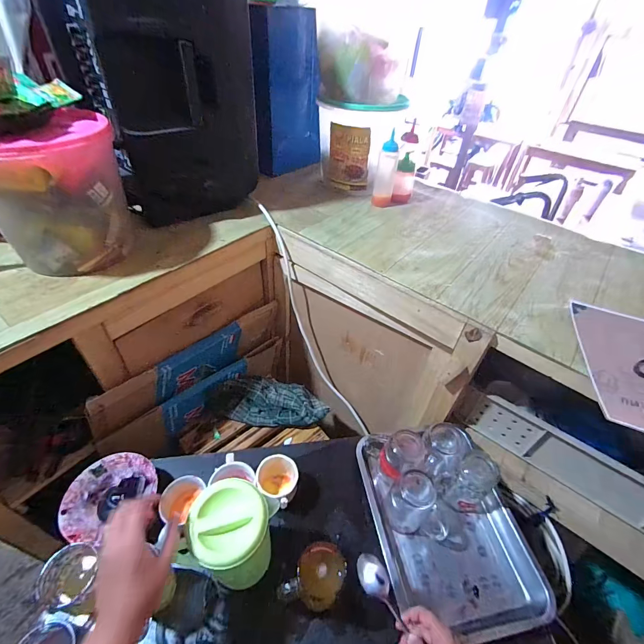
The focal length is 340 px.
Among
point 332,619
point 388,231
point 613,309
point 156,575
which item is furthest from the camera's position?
point 388,231

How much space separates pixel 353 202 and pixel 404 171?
0.17 m

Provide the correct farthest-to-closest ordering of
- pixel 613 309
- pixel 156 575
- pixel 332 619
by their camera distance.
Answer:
pixel 613 309 → pixel 332 619 → pixel 156 575

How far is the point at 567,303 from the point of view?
692 millimetres

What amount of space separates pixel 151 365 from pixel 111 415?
0.409 feet

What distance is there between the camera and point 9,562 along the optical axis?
1.25m

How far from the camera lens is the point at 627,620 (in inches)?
38.83

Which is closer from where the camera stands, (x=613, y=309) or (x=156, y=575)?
(x=156, y=575)

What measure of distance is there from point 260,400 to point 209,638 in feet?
1.64

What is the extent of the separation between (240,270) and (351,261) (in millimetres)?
298

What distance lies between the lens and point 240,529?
45.8 cm

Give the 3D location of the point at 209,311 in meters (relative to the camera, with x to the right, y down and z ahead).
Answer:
(-0.279, -0.025, 0.835)

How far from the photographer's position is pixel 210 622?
21.34 inches

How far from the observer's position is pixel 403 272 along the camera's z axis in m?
0.74

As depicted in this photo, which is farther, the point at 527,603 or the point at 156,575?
the point at 527,603

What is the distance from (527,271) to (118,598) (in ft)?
2.97

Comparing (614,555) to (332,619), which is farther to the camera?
(614,555)

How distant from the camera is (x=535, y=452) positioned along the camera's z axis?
76.3 centimetres

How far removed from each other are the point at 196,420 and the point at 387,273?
24.25 inches

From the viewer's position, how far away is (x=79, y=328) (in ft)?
2.02

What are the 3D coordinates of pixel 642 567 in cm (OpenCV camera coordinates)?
(64.4, 49.4, 67.9)

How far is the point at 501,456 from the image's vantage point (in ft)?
2.65

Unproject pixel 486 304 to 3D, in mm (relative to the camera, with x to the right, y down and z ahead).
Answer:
(329, -34, 675)
